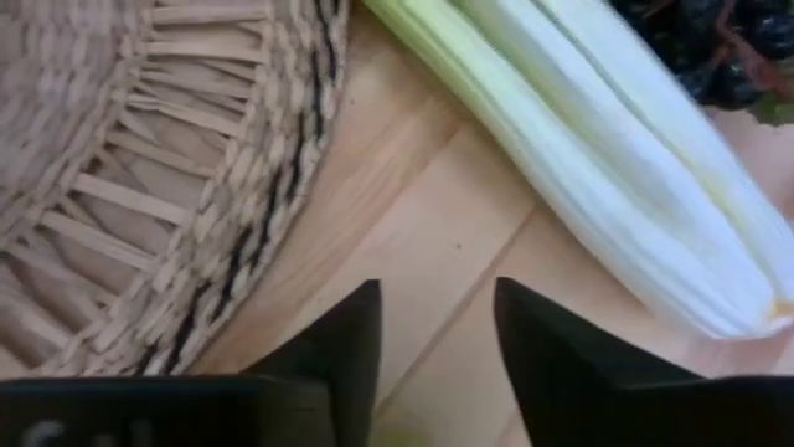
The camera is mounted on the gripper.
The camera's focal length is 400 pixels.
Operator: What about the long white-green leek at <658, 234>, within 0.2 meters of the jaw tips?
Robot: Yes.
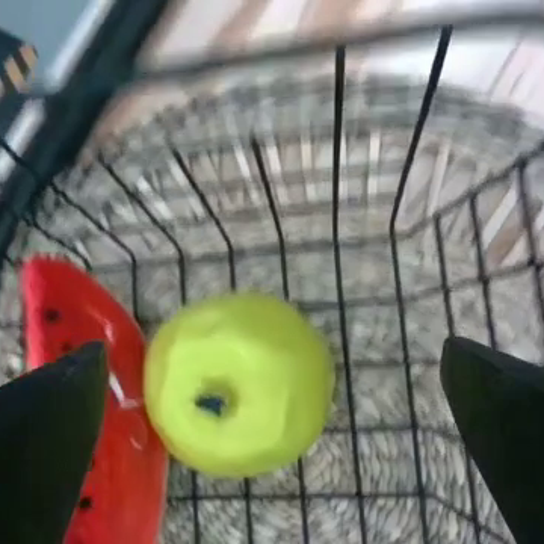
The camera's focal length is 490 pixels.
Operator: What about the yellow-green fruit at <241, 375>, within 0.097 meters of the jaw tips?
Robot: Yes.
